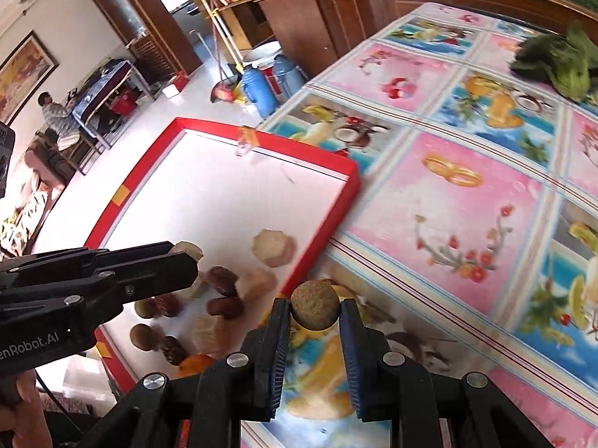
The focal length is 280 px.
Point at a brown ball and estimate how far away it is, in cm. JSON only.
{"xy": [315, 304], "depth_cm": 11.3}
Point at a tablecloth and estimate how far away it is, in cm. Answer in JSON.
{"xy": [464, 213], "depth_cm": 18.8}
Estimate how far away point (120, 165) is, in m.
2.258
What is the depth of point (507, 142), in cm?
20.2
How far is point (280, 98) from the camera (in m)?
1.686
